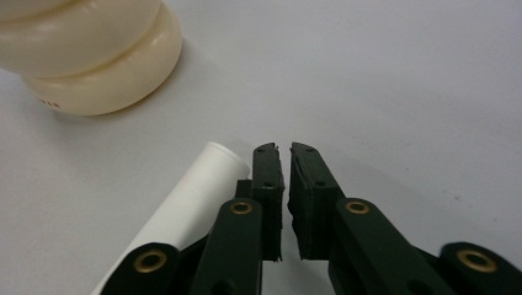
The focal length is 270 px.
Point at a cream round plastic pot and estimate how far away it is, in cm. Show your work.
Pixel: (95, 92)
Edges: (48, 105), (181, 36)
Apparent size = sqrt((181 - 48)^2 + (105 - 36)^2) = 150 px
Physical size: about 8.9 cm
Depth = focal length * physical size / apparent size = 270 * 8.9 / 150 = 16.0 cm
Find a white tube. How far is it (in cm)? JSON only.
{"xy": [180, 223], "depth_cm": 9.6}
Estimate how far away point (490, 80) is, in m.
0.147
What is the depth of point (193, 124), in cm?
15.8
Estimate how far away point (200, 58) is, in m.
0.188
